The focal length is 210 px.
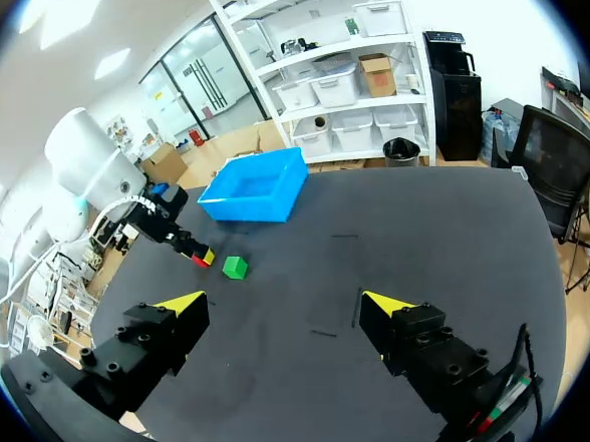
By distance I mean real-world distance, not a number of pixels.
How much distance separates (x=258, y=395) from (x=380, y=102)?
1.466 metres

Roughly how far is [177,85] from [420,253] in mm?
4518

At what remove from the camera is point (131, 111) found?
2888 mm

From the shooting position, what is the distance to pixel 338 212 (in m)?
0.382

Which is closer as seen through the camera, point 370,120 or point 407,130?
point 407,130

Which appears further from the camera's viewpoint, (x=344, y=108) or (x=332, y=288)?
(x=344, y=108)

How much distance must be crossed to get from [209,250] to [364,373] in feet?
1.119

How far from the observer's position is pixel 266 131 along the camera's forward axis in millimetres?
2904

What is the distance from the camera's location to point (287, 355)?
0.241m

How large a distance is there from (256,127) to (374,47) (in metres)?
2.400

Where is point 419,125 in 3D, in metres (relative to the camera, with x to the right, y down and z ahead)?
(0.979, -0.746, 1.331)

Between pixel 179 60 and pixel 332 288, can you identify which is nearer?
pixel 332 288

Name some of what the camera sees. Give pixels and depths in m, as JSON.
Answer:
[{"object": "green cube", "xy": [235, 267], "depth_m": 0.346}]

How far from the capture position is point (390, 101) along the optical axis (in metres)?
1.080

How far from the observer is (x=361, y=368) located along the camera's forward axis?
197mm

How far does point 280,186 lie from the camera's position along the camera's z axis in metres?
0.391

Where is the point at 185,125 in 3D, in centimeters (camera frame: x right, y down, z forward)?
(-229.1, -199.8, 369.2)

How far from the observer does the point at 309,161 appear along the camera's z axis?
1701 millimetres
